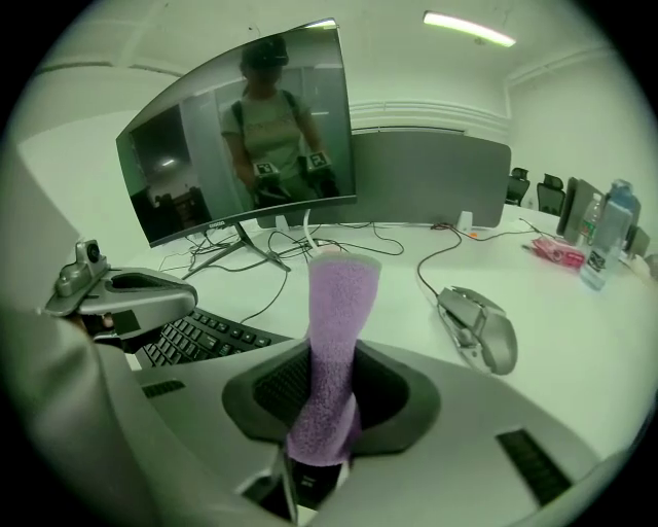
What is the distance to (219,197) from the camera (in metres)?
0.274

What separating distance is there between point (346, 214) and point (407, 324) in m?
0.359

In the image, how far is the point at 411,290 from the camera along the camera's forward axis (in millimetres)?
212

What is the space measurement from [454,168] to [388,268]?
32.1 centimetres

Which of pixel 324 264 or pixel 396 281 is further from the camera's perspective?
pixel 396 281

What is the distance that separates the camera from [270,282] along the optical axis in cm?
27.6

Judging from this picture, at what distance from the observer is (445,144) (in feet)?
0.873

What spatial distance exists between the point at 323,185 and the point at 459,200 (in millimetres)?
359

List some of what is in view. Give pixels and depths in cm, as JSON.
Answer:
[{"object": "cloth", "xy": [334, 339], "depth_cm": 9.3}, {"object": "keyboard", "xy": [200, 337], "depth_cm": 14.4}]

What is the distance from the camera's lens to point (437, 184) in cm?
32.7

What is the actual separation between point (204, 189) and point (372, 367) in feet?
1.362

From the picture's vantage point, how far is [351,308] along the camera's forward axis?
0.100 meters

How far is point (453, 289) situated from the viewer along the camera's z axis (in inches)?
6.84

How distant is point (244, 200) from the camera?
0.283 meters

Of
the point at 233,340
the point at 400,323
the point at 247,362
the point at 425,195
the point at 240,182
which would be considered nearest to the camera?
the point at 247,362

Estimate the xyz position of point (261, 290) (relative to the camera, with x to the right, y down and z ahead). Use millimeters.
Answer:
(-123, 48, 258)

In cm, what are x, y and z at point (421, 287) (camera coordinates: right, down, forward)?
(13.6, 3.6, 21.5)

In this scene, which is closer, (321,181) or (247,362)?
(247,362)
